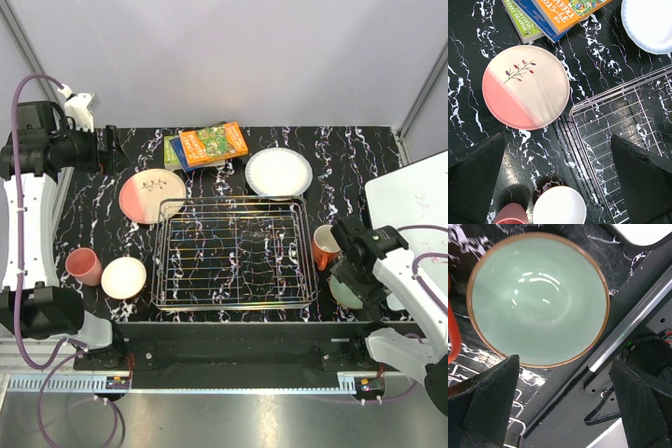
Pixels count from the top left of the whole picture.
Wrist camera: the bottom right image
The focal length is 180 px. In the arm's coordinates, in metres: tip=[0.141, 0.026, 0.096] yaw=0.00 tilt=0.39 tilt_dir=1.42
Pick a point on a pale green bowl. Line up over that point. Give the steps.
Pale green bowl: pixel (538, 298)
Going straight down, the gripper lands at: (561, 332)
Offset right in the picture ~ -0.023 m
Offset up in the picture ~ 0.031 m
Picture right, in the arm's axes = (cos(yaw), sin(yaw)) = (cos(0.00), sin(0.00)) = (1.000, 0.000)
Picture up, in the arm's axes = (-sin(yaw), cos(yaw)) = (0.000, 1.000)
Move = offset right * picture right + offset up * picture up = -0.023 * (1.000, 0.000) + 0.031 * (0.000, 1.000) = (-0.023, 0.031) m
Target = tip + move = (0.141, 0.026) + (-0.023, 0.031) = (0.118, 0.057) m
Length of the move = sqrt((-0.023)**2 + 0.031**2) = 0.039 m
Lined up before moving (within 0.02 m)? 0.039 >= 0.02, so no
